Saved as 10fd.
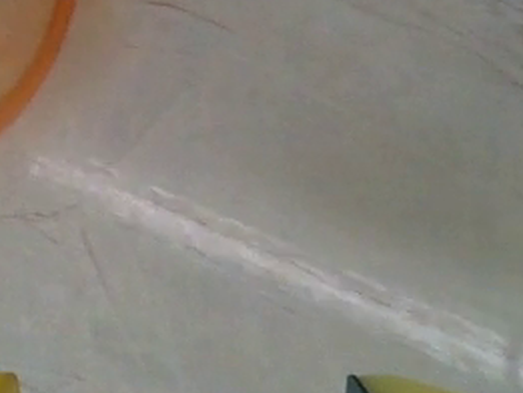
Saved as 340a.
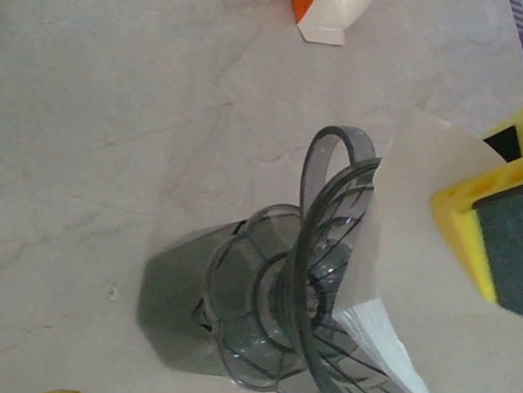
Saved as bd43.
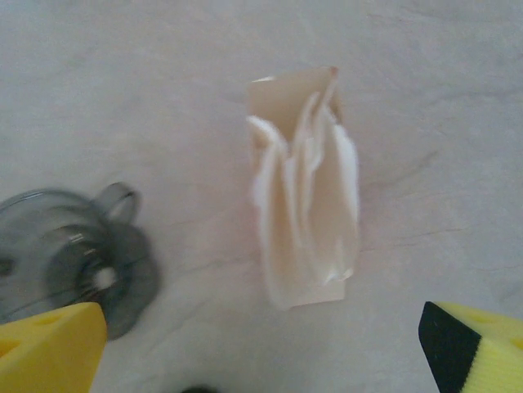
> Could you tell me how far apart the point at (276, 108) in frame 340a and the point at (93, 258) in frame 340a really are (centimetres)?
Approximately 18.2 cm.
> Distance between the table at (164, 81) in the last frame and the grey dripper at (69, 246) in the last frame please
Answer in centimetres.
Approximately 17.6 cm.
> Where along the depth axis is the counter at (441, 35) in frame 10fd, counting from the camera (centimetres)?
Approximately 13.0 cm.
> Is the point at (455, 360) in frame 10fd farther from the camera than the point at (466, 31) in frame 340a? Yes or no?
No.
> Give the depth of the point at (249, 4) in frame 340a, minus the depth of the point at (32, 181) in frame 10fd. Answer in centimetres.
23.6 cm.
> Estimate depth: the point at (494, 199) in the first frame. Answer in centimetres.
Approximately 13.4 cm.
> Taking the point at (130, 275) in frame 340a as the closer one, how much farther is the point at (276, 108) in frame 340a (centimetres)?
Approximately 9.0 cm.
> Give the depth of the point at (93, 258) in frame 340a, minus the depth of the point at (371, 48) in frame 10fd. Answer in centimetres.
15.5 cm.
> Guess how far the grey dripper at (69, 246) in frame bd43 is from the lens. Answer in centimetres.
Approximately 23.5 cm.
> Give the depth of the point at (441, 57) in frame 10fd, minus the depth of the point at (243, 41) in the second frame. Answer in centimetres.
-25.6 cm.
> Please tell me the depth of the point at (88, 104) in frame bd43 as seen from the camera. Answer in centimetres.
Approximately 31.2 cm.
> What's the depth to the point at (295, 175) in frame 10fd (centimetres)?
Approximately 14.4 cm.
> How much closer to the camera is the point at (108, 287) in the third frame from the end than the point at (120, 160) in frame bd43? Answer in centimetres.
13.0 cm.
